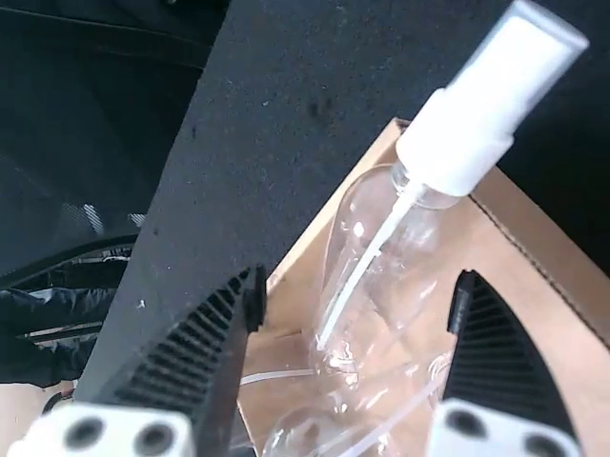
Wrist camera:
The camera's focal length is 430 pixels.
<question>Please tell me the depth of the surface at (443,188) as seen from the camera. Give it in cm. Answer in a sentence.</question>
<answer>I'd say 10.9 cm.</answer>
<question>closer one? the surface at (565,55) / the surface at (196,129)
Tell me briefly.</question>
<answer>the surface at (565,55)</answer>
<question>Looking at this photo, what's the depth of the surface at (103,441)? Give it in cm. Tell me briefly.</question>
<answer>Roughly 7.3 cm.</answer>
<question>Judge whether the surface at (448,96) lies more than 7 cm away from the camera. Return a boolean.</question>
<answer>true</answer>
<question>distance from camera to the surface at (187,331)? Give it in cm. Answer in a sentence.</question>
<answer>It's roughly 10.3 cm from the lens.</answer>
<question>I want to know how far the surface at (532,62) is from the camera. Give it in cm. Tell me briefly.</question>
<answer>9.3 cm from the camera.</answer>
<question>The surface at (532,62) from the surface at (565,55), distance? Give it in cm. Answer in a sentence.</question>
<answer>The distance is about 0.7 cm.</answer>
